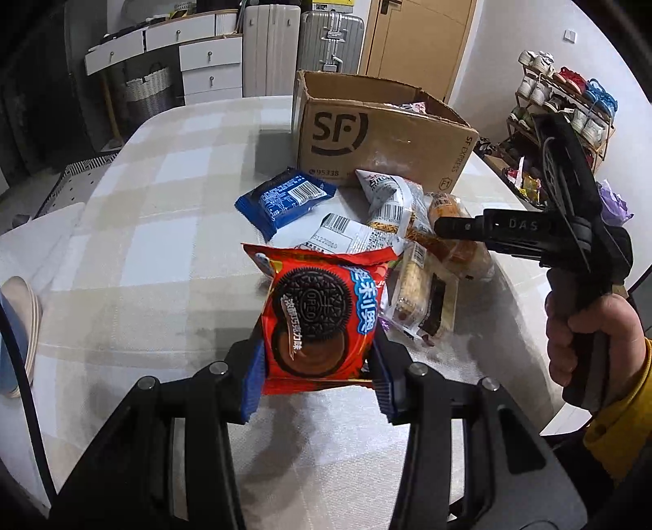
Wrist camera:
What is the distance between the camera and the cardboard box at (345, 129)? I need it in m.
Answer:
~0.227 m
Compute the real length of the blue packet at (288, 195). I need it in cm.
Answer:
~8.0 cm
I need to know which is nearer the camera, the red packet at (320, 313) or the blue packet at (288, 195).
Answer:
The red packet
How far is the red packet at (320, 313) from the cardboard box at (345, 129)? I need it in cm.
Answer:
~19.7 cm
